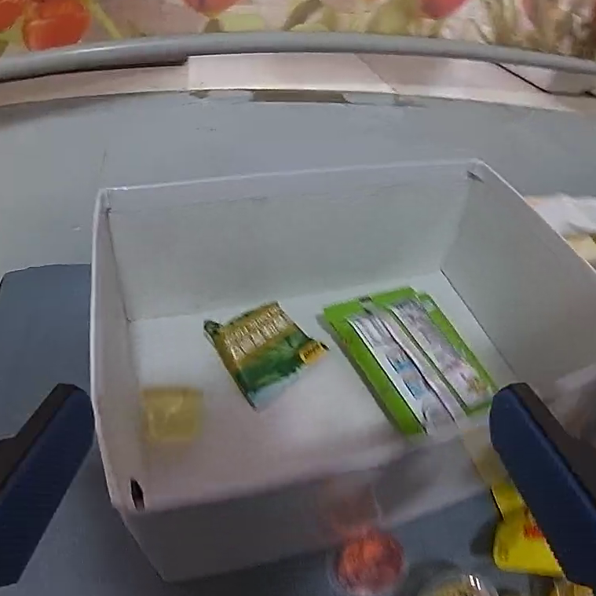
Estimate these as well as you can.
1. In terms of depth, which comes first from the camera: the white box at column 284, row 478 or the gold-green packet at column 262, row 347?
The white box
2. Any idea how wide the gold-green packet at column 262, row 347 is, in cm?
5.8 centimetres
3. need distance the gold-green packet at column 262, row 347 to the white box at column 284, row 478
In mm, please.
174 millimetres
